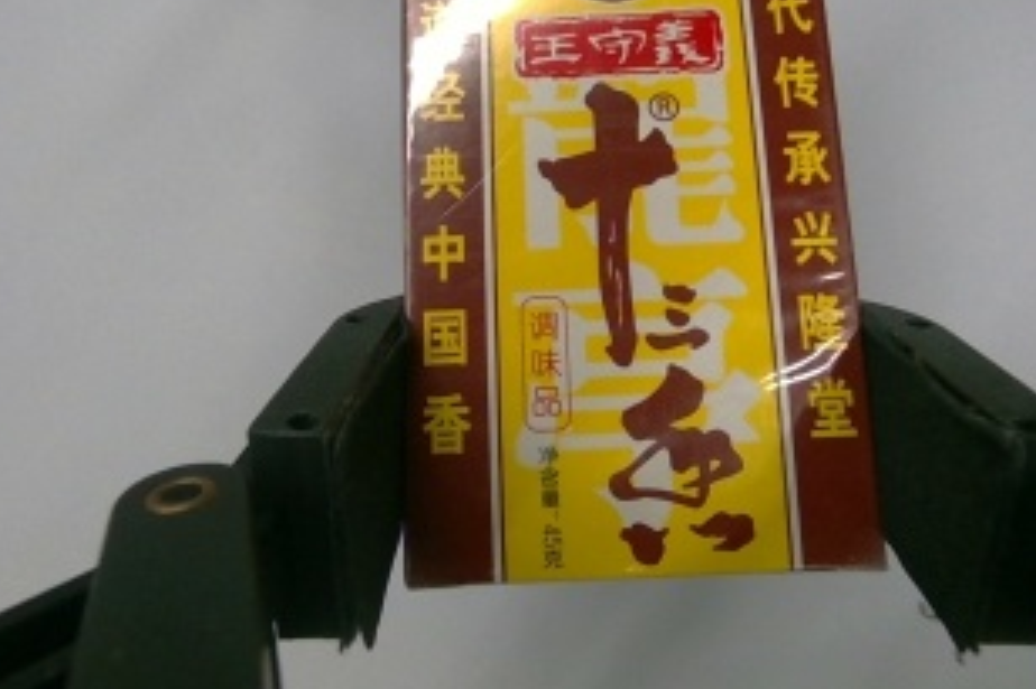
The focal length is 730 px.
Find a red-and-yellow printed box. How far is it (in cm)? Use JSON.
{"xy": [644, 435], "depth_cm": 8.1}
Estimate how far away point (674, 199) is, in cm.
8.6
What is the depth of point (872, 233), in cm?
17.3
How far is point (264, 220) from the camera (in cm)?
22.1
